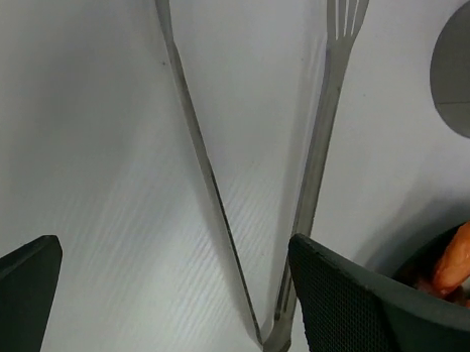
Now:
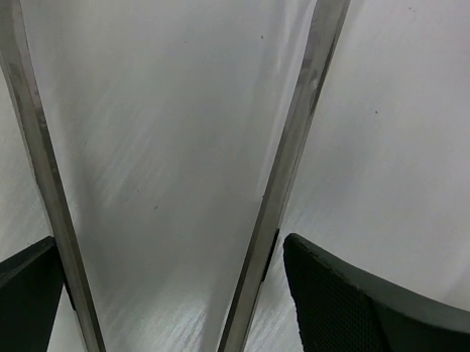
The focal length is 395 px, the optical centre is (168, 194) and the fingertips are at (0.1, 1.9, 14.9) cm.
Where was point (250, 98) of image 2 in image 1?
[294, 104]
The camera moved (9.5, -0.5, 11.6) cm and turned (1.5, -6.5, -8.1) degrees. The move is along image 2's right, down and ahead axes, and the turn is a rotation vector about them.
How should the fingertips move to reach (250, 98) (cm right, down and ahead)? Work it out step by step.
Match in image 1: (294, 104)
Lens distortion: small
Corrected for the turn = (294, 104) rotated by (-1.5, 6.5, 8.1) degrees = (356, 134)
Shift in x = 356 - 250 = 106 px
Pixels from centre = 356 - 168 = 188 px
Depth = (focal length × move right - pixels from centre × move ahead) / shift = (395 × 9.5 - 188 × 11.6) / 106 = (3752.5 - 2180.8) / 106 = 1571.7 / 106 = 14.8 cm
Right of the camera = (x - centre x) × depth / focal length = (250 - 168) × 14.8 / 395 = 3.1 cm
Down from the camera = (y - centre y) × depth / focal length = (98 - 194) × 14.8 / 395 = -3.6 cm
Offset = (right, down, depth) - fingertips = (3.1, -3.6, 14.8) - (0.1, 1.9, 14.9) = (3.0, -5.5, -0.1) cm
If I closed now, would that point be between the fingertips? no
